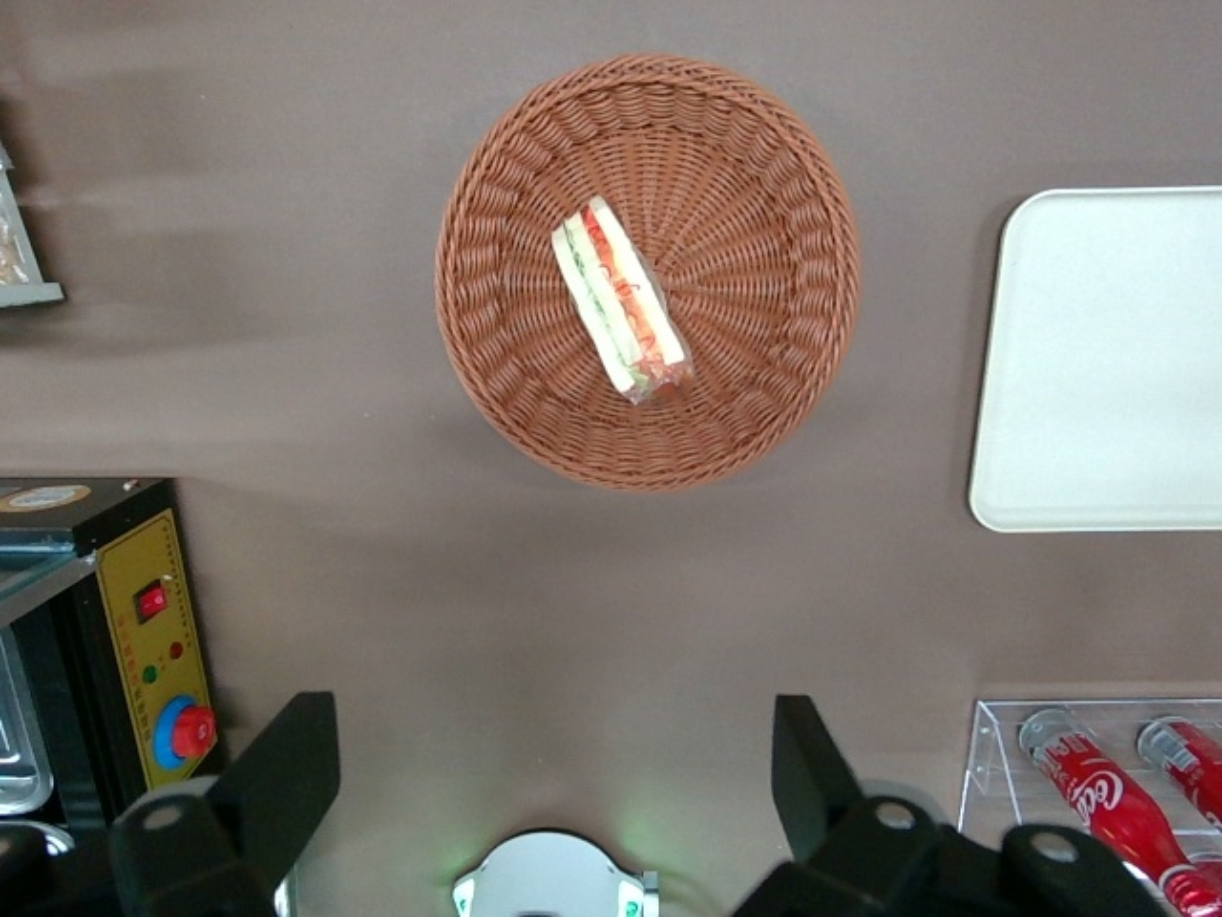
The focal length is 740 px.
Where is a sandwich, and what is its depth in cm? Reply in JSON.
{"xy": [619, 302], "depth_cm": 47.5}
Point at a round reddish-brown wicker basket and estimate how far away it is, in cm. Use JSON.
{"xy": [764, 251], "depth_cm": 54.1}
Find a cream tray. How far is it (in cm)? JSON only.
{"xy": [1108, 365], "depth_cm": 57.1}
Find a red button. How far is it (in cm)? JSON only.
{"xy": [176, 650], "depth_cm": 61.6}
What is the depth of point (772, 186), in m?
0.523
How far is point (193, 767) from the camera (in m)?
0.635
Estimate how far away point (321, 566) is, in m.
0.640
